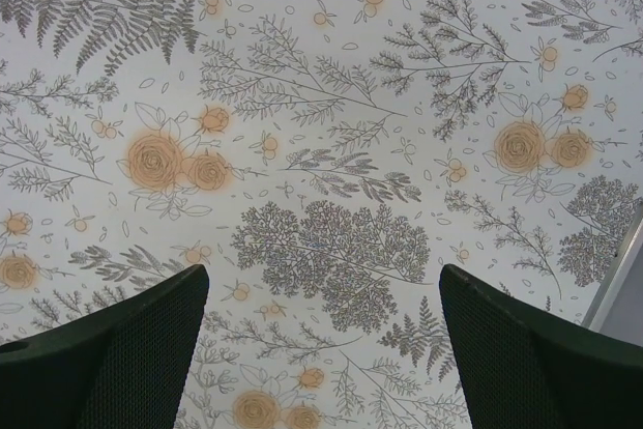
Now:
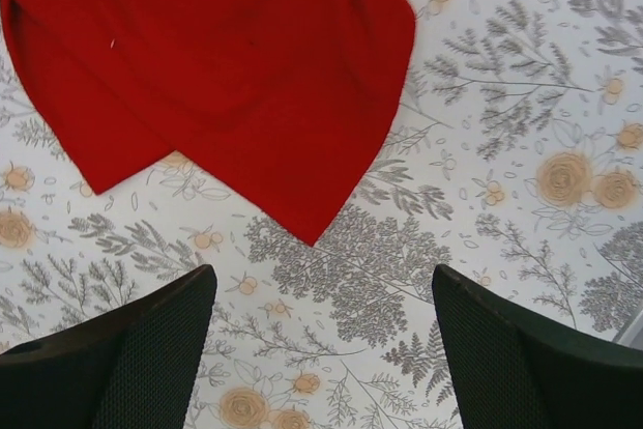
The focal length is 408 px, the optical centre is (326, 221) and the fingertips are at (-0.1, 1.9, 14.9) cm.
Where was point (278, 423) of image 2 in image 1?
[290, 421]
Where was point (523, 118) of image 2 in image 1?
[470, 96]
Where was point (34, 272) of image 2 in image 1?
[43, 308]
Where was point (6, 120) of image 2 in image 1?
[1, 172]
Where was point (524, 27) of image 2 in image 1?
[456, 14]
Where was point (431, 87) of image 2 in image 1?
[380, 82]
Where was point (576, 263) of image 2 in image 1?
[547, 224]
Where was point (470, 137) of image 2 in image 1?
[424, 121]
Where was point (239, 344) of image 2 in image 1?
[242, 349]
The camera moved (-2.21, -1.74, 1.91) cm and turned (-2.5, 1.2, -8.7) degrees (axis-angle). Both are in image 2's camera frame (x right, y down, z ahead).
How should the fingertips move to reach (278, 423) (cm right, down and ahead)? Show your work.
In image 1: (290, 421)
Lens distortion: small
With the camera's turn undone = (290, 421) rotated by (2.5, -1.2, 8.7) degrees = (254, 392)
Shift in y = 392 - 423 = -31 px
Pixels from centre = 392 - 221 = 171 px
Depth = (focal length * move down - pixels from centre * move ahead) / shift = (408 * (-1.74) - 171 * 1.91) / (-31) = (-709.92 - 326.61) / (-31) = -1036.53 / (-31) = 33.4 cm
Right of the camera = (x - centre x) * depth / focal length = (278 - 326) * 33.4 / 408 = -3.9 cm
Down from the camera = (y - centre y) * depth / focal length = (423 - 221) * 33.4 / 408 = 16.5 cm
From the fingertips = (right, down, depth) - fingertips = (-3.9, 16.5, 33.4) - (-0.1, 1.9, 14.9) = (-3.8, 14.6, 18.5) cm
Between the fingers? no
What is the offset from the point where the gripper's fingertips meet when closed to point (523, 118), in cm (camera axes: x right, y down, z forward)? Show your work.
In image 1: (470, 96)
Lens distortion: small
With the camera's turn undone = (470, 96) rotated by (2.5, -1.2, 8.7) degrees = (481, 100)
Shift in x = 481 - 523 = -42 px
Pixels from centre = 481 - 326 = 155 px
Depth = (focal length * move right - pixels from centre * move ahead) / shift = (408 * (-2.21) - 155 * 1.91) / (-42) = (-901.68 - 296.05) / (-42) = -1197.73 / (-42) = 28.5 cm
Right of the camera = (x - centre x) * depth / focal length = (523 - 326) * 28.5 / 408 = 13.8 cm
Down from the camera = (y - centre y) * depth / focal length = (118 - 221) * 28.5 / 408 = -7.2 cm
From the fingertips = (right, down, depth) - fingertips = (13.8, -7.2, 28.5) - (-0.1, 1.9, 14.9) = (13.9, -9.1, 13.6) cm
Between the fingers? no
